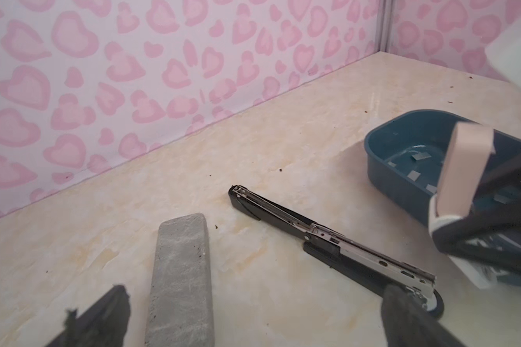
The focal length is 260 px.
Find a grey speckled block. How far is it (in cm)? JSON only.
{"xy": [180, 335], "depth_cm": 25.8}
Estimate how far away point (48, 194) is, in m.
0.555
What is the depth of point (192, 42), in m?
0.571
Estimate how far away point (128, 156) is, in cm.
60.4
